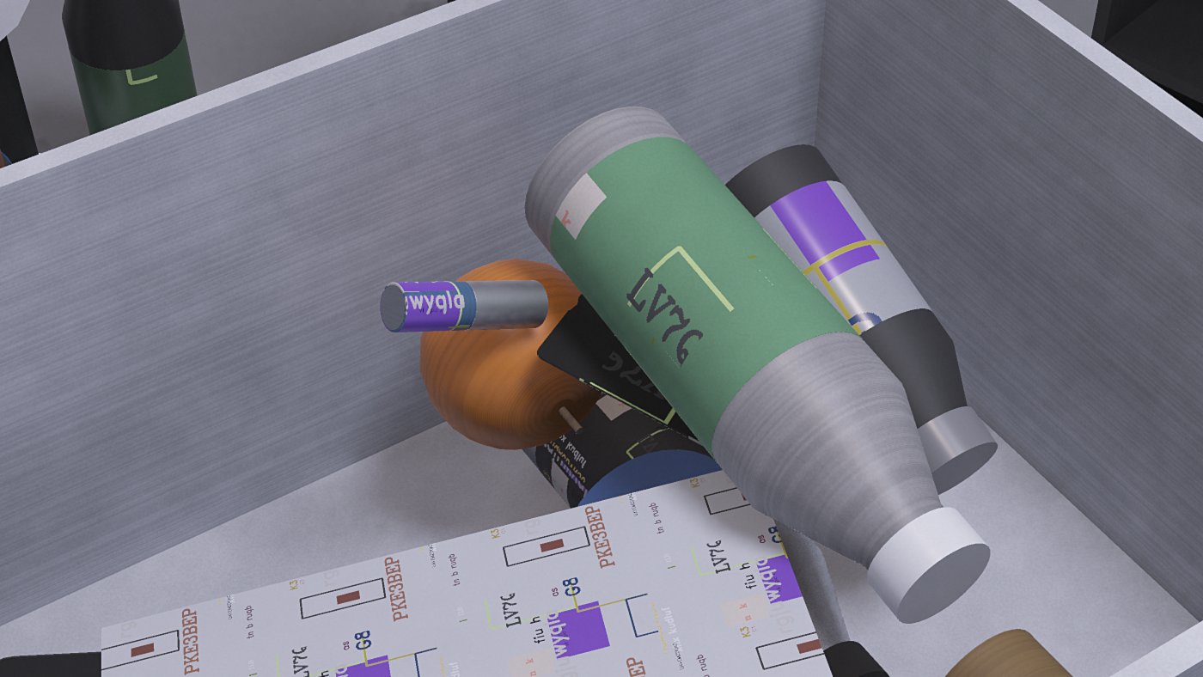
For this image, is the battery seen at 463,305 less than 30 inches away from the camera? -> yes
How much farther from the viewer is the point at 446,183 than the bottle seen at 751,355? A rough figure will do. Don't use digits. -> four inches
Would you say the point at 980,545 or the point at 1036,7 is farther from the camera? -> the point at 1036,7
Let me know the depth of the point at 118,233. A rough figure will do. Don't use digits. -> twenty-three inches
